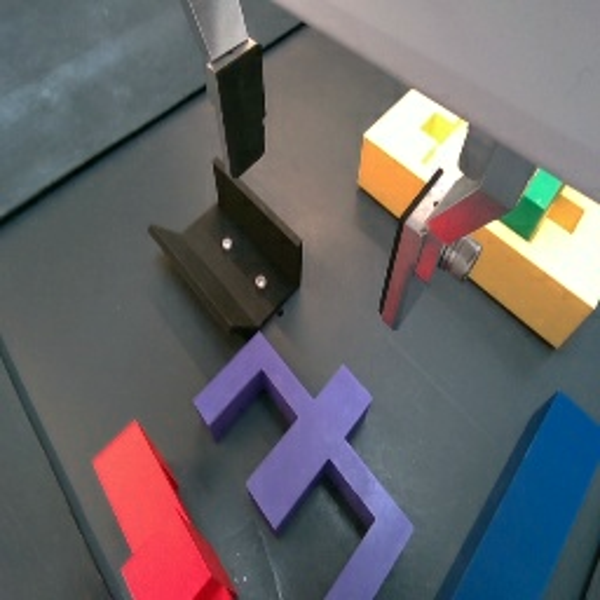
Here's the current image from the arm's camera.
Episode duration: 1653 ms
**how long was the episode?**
The episode lasted 1653 ms.

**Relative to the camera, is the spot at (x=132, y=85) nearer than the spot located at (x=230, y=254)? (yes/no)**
no

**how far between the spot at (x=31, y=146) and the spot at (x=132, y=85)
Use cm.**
12.6 cm

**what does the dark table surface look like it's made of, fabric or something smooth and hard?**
It looks like a smooth, hard sheet material rather than fabric.

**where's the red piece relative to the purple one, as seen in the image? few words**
Left of and below the purple piece

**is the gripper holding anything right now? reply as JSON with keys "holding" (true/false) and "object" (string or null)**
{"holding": false, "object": null}

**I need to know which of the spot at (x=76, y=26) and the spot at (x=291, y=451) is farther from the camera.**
the spot at (x=76, y=26)

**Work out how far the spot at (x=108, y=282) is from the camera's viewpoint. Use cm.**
35.7 cm

